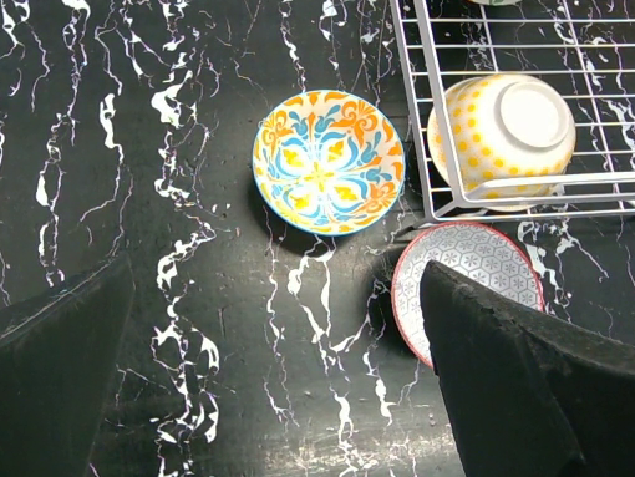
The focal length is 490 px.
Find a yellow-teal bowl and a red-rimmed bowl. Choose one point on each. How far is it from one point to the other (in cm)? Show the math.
Yellow-teal bowl: at (328, 161), depth ≈ 42.9 cm
Red-rimmed bowl: at (475, 253), depth ≈ 39.9 cm
Gap in the image plane ≈ 14.1 cm
Depth gap = 42.9 - 39.9 = 3.0 cm
Total distance = √(gap in the image plane² + depth gap²) = √(14.1² + 3.0²) = 14.4 cm
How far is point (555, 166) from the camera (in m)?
0.36
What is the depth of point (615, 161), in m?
0.47
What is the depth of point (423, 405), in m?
0.39
